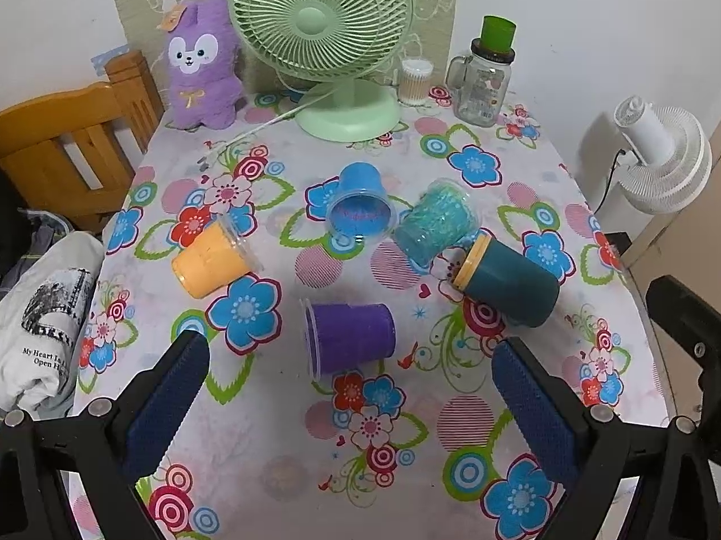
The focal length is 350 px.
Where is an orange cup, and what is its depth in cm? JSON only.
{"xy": [219, 254], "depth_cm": 33.5}
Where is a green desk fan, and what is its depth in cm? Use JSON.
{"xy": [321, 5], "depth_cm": 31.2}
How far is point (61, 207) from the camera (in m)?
0.721
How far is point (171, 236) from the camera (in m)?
0.421
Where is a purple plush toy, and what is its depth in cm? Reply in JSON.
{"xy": [203, 44], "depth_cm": 45.6}
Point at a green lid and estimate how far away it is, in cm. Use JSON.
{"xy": [498, 31], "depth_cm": 42.3}
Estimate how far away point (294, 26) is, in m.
0.337
